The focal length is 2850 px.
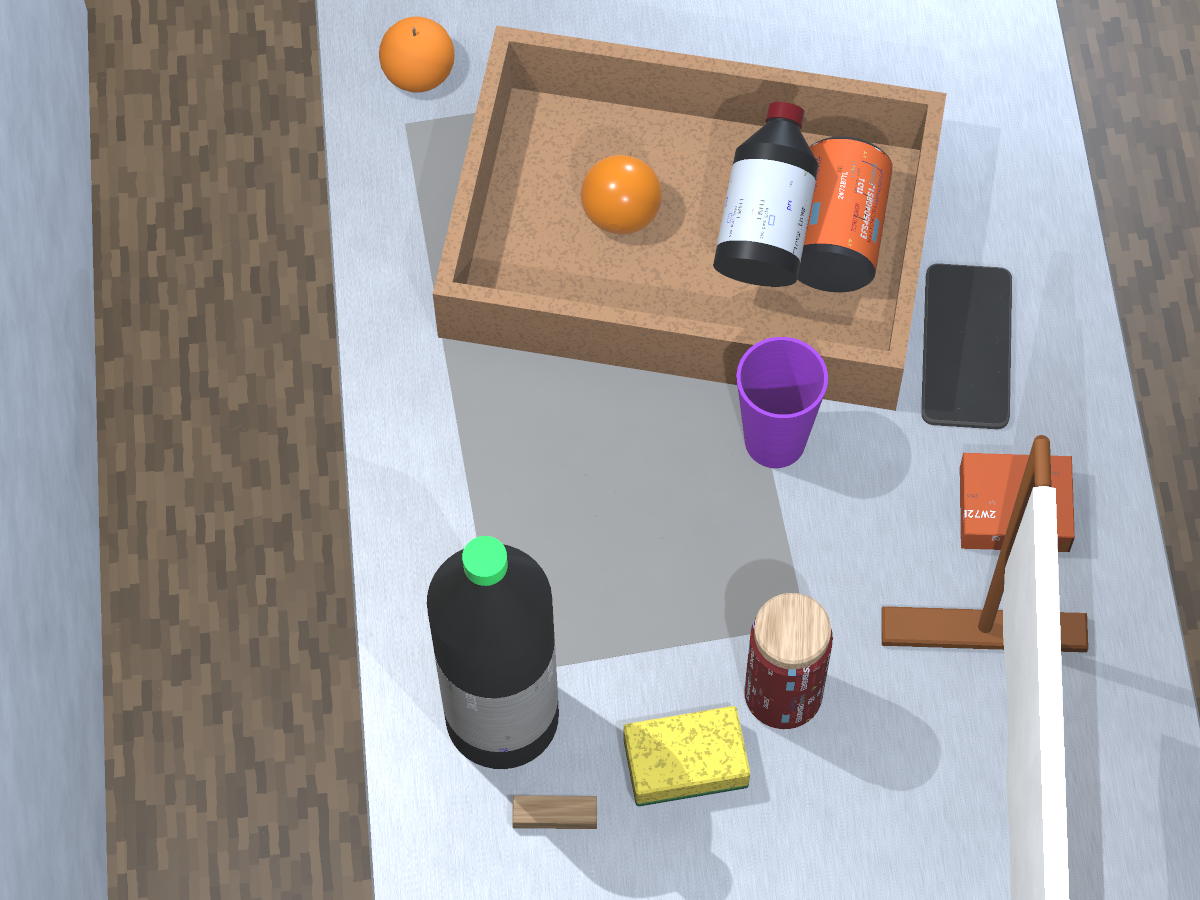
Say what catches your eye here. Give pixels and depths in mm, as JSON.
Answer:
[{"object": "bottle", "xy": [768, 202], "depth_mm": 2267}, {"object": "phone", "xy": [967, 346], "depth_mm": 2334}]

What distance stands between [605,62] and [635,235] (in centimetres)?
14.7

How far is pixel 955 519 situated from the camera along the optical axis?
2.277m

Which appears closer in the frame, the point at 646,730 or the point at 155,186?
the point at 646,730

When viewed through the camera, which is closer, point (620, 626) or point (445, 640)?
point (445, 640)

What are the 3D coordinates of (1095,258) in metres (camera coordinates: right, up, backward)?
(0.413, 0.160, -2.378)

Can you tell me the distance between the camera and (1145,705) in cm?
220.8

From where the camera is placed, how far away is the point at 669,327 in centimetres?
226.8

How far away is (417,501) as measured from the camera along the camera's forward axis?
2.287 metres

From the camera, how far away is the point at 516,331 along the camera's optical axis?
2.315m

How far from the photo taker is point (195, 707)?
2932 mm

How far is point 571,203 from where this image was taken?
240.1 cm

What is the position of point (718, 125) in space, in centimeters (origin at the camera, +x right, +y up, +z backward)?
(10.1, 27.7, -243.3)

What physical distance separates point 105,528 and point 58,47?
51.5 centimetres

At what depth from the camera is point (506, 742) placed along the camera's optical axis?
2.135 meters

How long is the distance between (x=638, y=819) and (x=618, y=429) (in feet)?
1.082

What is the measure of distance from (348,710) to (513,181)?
2.427 feet
